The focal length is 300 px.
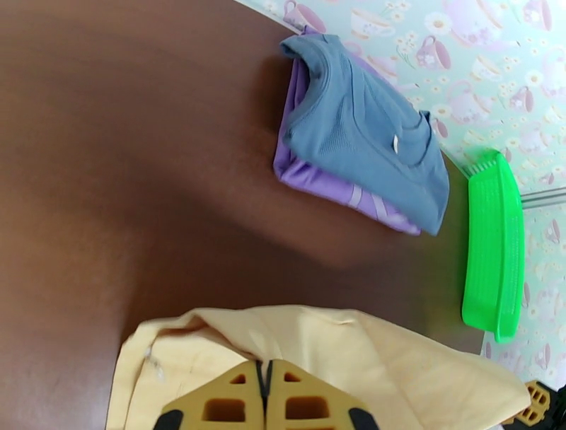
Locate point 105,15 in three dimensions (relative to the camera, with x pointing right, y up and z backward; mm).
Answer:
(-153, 192, -187)

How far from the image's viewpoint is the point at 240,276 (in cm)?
23.6

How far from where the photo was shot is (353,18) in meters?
0.292

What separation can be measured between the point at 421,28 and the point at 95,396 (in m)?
0.505

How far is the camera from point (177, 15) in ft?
0.740

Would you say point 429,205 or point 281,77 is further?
point 429,205

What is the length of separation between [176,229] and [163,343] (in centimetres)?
8.5

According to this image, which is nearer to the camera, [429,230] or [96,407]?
[96,407]

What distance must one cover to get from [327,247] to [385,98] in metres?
0.165

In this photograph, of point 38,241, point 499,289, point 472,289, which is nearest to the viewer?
point 38,241

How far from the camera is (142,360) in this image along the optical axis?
0.607 feet

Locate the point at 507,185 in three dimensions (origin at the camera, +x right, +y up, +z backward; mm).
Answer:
(552, 87, -510)

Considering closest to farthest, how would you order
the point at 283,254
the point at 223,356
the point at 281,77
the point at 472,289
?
the point at 223,356 → the point at 283,254 → the point at 281,77 → the point at 472,289

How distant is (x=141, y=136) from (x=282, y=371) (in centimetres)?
19.6

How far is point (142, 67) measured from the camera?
207mm

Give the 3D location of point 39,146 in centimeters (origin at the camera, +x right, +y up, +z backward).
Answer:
(-16.9, 5.6, -16.0)

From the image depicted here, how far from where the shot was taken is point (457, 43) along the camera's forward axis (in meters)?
0.270

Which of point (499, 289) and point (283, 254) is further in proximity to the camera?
point (499, 289)

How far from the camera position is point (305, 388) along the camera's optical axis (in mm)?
68

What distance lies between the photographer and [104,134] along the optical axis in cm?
18.9

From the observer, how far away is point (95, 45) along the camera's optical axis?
0.601ft

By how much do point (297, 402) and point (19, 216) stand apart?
0.207m

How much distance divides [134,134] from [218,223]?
0.096 m
